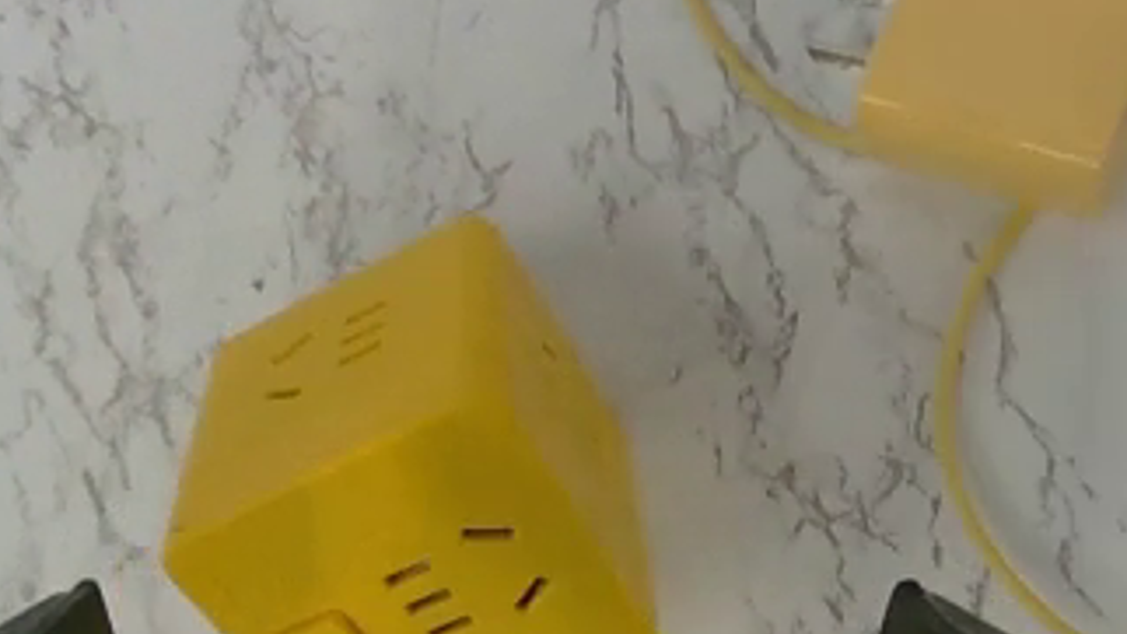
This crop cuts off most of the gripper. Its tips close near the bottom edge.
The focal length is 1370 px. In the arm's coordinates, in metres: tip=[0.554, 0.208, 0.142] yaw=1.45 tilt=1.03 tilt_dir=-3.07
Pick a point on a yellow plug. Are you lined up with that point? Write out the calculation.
Yellow plug: at (1023, 40)
Spot straight below the gripper: (601, 627)
Gap right in the image: about 0.064 m
Gap up in the image: about 0.093 m
Image right, in the arm's axes = (cos(yaw), sin(yaw)) = (cos(1.45), sin(1.45)) = (0.121, 0.993)
Image up, in the arm's axes = (-sin(yaw), cos(yaw)) = (-0.993, 0.121)
Move = gap right * image right + gap up * image up = 0.064 * (0.121, 0.993) + 0.093 * (-0.993, 0.121) = (-0.085, 0.075) m
New position = tip + move = (0.554, 0.208) + (-0.085, 0.075) = (0.469, 0.283) m
Length of the move = sqrt((-0.085)^2 + 0.075^2) = 0.113 m
Lined up (within 0.02 m)? 0.113 >= 0.02, so no
